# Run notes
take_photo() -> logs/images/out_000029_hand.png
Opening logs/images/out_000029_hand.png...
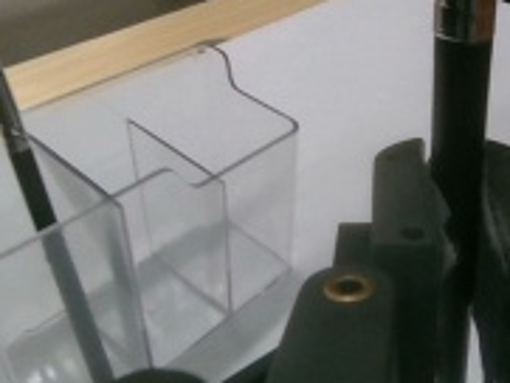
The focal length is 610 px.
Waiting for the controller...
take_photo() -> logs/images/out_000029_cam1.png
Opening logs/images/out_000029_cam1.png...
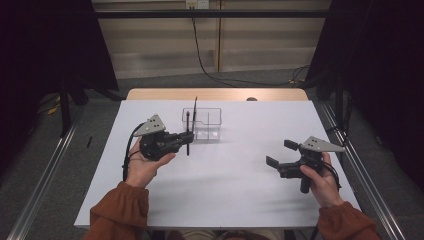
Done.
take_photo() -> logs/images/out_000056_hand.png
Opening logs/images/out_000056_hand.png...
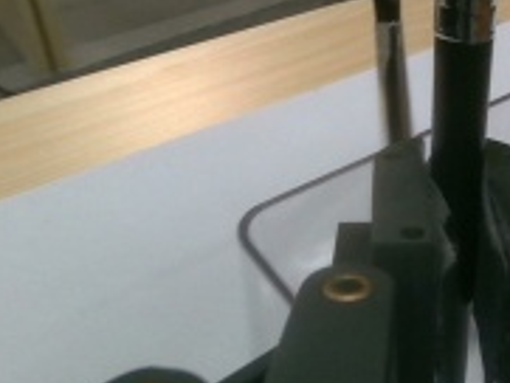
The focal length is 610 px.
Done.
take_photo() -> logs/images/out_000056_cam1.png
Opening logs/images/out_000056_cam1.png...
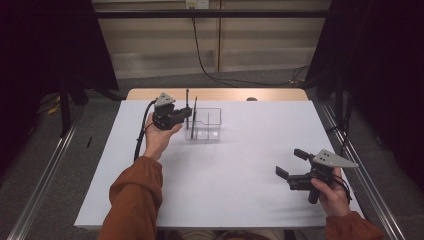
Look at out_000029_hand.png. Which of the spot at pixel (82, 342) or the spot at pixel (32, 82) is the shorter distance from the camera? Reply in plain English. The spot at pixel (82, 342), it seems.
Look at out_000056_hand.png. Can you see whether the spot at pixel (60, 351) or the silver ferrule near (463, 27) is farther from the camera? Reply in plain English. The spot at pixel (60, 351) lies farther out.
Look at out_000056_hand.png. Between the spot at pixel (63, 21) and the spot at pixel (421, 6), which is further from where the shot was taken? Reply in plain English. Probably the spot at pixel (63, 21).
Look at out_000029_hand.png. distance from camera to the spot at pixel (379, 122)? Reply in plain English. Somewhere near 40.5 cm.
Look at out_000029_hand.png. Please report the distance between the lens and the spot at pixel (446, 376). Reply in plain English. The depth is 9.2 cm.
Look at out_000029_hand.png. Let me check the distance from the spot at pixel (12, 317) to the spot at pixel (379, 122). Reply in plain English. Around 27.0 cm.
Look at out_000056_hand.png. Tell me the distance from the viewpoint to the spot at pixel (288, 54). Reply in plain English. Looks like 38.4 cm.
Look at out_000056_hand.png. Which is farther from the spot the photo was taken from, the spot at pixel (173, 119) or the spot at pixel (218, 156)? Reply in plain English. The spot at pixel (173, 119) is the farther one.
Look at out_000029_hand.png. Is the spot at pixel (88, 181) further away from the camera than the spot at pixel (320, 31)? no
